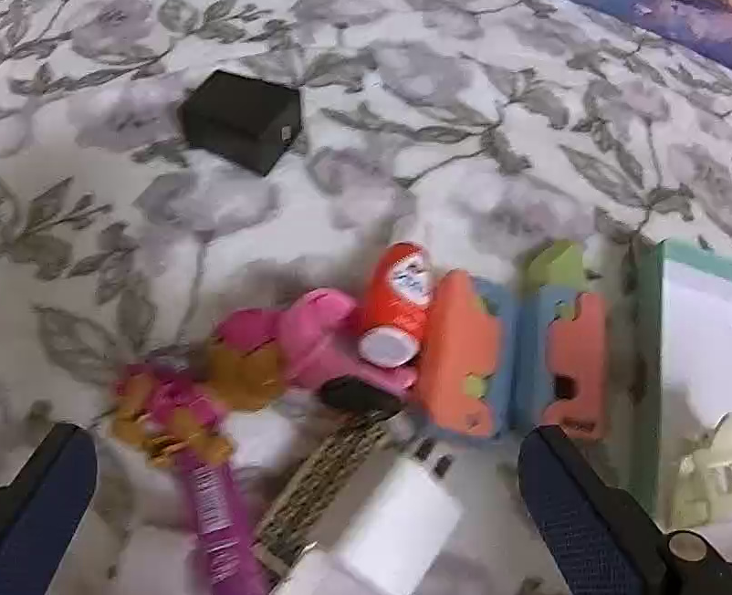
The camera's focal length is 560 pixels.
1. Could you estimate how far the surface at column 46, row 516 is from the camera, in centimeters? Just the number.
8.0
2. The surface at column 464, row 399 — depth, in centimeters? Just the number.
21.2
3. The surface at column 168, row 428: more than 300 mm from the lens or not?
No
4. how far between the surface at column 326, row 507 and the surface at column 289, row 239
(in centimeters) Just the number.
12.5
